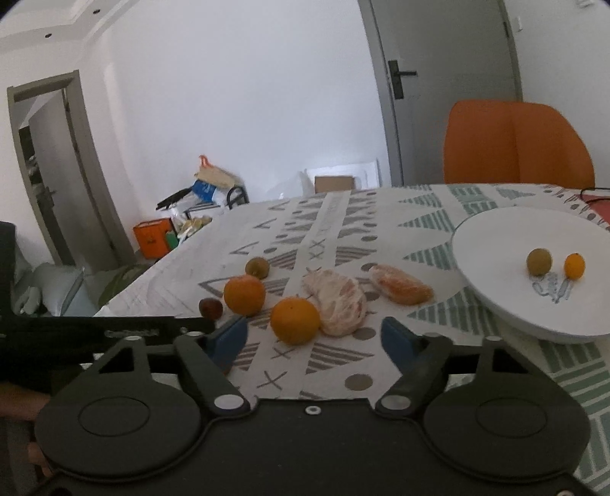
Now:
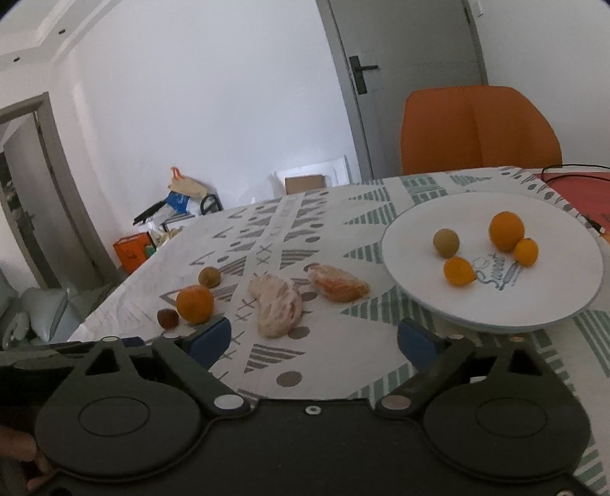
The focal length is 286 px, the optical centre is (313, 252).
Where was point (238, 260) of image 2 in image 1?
[288, 253]
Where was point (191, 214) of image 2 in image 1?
[217, 204]
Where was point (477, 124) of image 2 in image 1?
[517, 139]
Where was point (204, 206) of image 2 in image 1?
[230, 197]
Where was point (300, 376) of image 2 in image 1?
[370, 379]
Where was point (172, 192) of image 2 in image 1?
[198, 180]
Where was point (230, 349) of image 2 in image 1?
[287, 347]
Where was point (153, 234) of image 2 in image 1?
[176, 221]
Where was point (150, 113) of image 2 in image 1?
[182, 100]
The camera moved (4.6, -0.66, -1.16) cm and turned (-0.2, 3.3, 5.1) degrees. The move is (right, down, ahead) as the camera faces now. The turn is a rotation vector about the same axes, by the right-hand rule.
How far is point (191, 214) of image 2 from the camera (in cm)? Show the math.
Match in image 1: (217, 204)
Lens distortion: too large to triangulate
Depth ≈ 179.7 cm
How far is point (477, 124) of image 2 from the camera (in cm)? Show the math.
Match in image 1: (517, 139)
Lens distortion: too large to triangulate
Depth ≈ 63.3 cm
